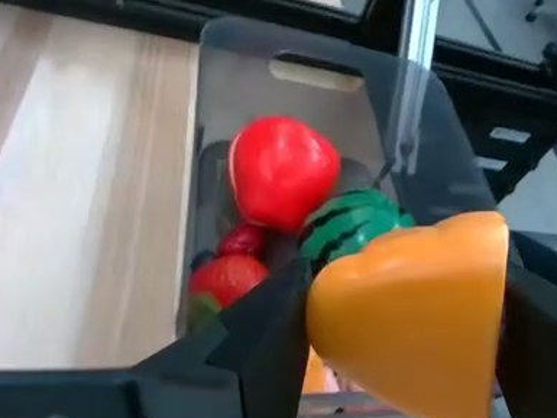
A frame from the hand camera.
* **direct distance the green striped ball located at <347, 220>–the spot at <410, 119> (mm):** 119
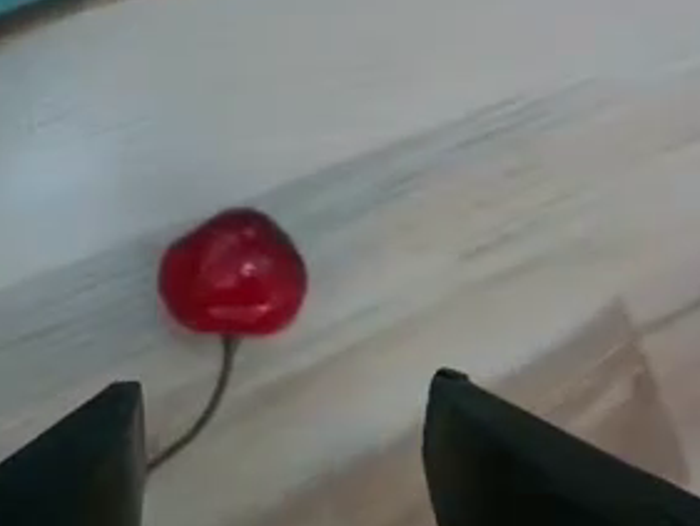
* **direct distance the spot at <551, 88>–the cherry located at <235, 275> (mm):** 91
